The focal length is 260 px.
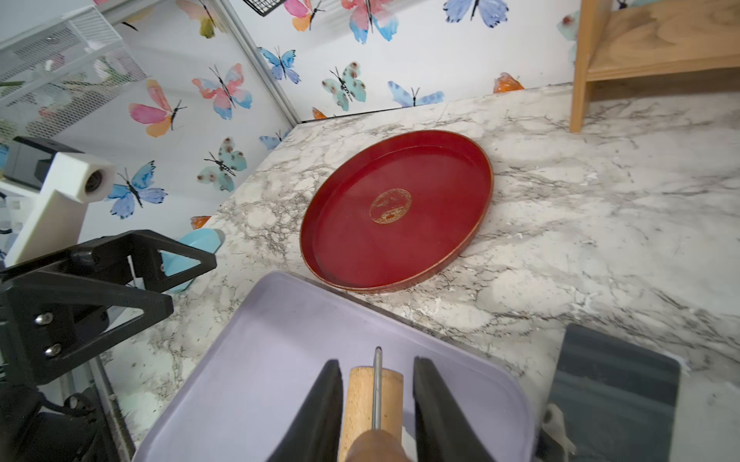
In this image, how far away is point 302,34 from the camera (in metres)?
0.647

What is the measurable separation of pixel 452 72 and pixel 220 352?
62.1 centimetres

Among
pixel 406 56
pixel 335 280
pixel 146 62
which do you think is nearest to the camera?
pixel 335 280

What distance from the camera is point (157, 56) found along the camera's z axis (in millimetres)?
610

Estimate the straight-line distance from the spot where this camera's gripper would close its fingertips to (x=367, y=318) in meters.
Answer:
0.216

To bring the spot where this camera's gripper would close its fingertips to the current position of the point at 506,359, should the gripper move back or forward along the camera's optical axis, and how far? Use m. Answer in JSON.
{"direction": "forward", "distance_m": 0.133}

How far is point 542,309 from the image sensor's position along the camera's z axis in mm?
240

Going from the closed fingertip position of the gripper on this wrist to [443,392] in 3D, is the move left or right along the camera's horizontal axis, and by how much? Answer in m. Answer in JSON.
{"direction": "right", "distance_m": 0.018}

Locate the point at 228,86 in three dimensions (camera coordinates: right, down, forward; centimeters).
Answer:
(-40.8, -37.8, 73.4)

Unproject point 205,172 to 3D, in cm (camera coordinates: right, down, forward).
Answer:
(-46.4, -14.9, 71.8)

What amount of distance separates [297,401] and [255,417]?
0.178 feet

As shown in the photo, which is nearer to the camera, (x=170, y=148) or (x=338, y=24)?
(x=338, y=24)

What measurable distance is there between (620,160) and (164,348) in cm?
69.6

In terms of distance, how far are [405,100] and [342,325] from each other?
0.524 metres

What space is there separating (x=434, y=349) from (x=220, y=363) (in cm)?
29.4

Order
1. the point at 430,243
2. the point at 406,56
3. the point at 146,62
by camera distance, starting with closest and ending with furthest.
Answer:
the point at 430,243 < the point at 406,56 < the point at 146,62

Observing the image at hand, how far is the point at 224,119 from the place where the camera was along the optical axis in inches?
29.02

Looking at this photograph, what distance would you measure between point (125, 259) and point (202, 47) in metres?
0.670

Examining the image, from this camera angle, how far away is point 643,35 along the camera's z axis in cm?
29.8

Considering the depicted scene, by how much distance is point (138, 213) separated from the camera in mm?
620

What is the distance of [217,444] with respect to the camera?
0.286 m

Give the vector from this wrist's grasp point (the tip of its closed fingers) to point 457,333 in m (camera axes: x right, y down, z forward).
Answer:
(0.085, 0.046, 0.162)

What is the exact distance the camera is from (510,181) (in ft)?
1.135

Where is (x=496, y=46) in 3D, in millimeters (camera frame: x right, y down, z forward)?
(222, -305, 462)

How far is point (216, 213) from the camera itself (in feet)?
2.223

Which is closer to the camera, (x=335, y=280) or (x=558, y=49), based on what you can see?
(x=335, y=280)

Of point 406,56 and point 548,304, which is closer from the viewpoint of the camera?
point 548,304
